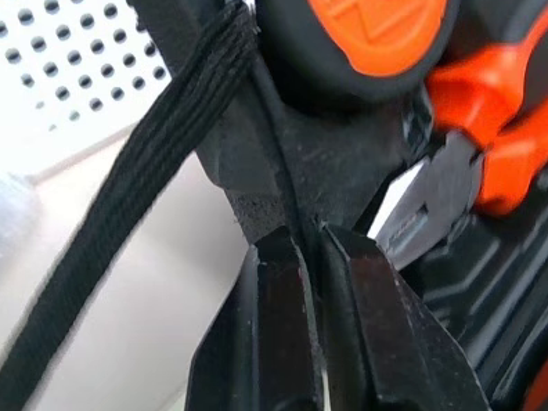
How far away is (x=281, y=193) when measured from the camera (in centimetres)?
9.4

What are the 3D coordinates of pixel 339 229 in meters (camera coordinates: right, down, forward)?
(0.011, 0.004, 0.096)

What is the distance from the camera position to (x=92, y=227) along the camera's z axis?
71mm

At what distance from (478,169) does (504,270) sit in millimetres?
27

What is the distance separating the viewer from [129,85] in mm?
316

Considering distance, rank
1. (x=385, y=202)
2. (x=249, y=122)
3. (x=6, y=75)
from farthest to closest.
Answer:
(x=6, y=75) → (x=385, y=202) → (x=249, y=122)

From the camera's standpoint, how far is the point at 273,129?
3.46 inches

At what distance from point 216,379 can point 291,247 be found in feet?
0.10

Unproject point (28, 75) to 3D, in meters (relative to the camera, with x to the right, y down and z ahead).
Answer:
(-0.127, -0.067, 0.281)

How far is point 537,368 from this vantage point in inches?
5.00

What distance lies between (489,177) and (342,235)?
0.201ft

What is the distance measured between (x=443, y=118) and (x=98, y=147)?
0.770 feet

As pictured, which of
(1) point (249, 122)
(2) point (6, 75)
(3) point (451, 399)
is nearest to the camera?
(3) point (451, 399)

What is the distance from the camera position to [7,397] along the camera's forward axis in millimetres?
68

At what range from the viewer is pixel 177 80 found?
0.244 ft

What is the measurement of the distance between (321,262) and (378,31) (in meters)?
0.04

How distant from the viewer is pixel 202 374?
0.205 ft

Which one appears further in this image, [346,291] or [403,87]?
[403,87]

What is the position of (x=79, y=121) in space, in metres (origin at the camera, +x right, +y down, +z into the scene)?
(-0.109, -0.047, 0.306)

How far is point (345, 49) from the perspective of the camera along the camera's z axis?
0.294 ft

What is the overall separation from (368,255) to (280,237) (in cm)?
1.5

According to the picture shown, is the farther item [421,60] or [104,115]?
[104,115]

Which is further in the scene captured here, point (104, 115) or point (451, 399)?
point (104, 115)
